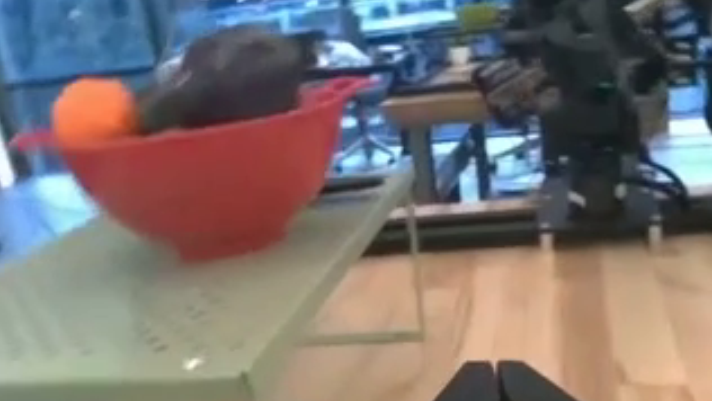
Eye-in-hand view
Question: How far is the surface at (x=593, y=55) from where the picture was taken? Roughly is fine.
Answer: 52 centimetres.

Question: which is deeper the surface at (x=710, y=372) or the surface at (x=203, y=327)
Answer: The surface at (x=710, y=372).

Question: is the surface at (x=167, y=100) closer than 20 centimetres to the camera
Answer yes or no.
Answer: No.

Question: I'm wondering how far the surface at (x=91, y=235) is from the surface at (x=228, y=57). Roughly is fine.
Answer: 20 centimetres.

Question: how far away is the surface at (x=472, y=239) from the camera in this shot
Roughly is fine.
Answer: 76 centimetres.

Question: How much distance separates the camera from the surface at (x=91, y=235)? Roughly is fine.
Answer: 49 centimetres.

